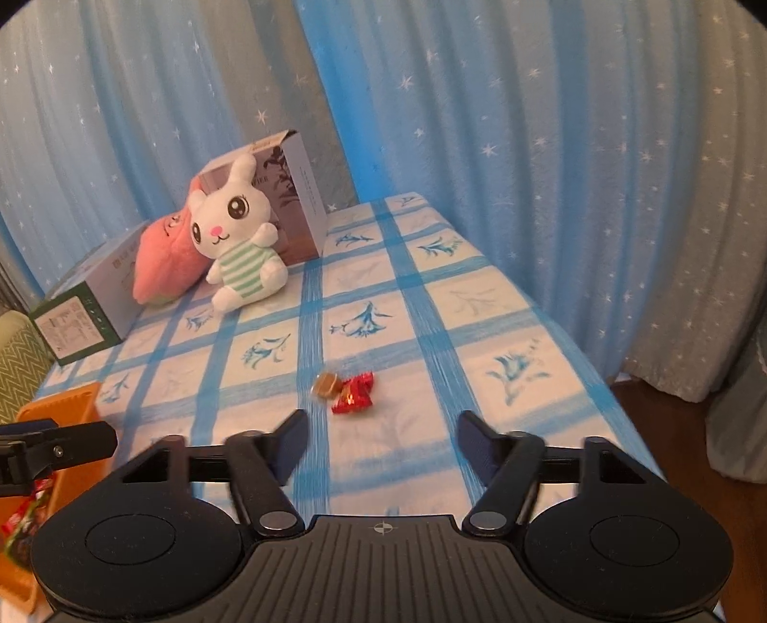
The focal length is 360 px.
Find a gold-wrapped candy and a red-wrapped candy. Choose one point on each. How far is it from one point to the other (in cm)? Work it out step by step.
Gold-wrapped candy: pixel (326, 385), depth ≈ 30.8 cm
Red-wrapped candy: pixel (353, 396), depth ≈ 28.3 cm
Offset across the image ≈ 2.5 cm
Depth offset = 30.8 − 28.3 = 2.5 cm
Total distance = √(offset across the image² + depth offset²) = √(2.5² + 2.5²) = 3.5 cm
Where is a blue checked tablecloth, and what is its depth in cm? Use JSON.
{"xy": [384, 297], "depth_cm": 40.0}
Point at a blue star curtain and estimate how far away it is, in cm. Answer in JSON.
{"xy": [528, 144], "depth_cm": 54.5}
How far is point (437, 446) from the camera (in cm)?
25.1
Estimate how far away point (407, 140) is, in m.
0.610
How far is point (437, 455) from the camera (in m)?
0.244
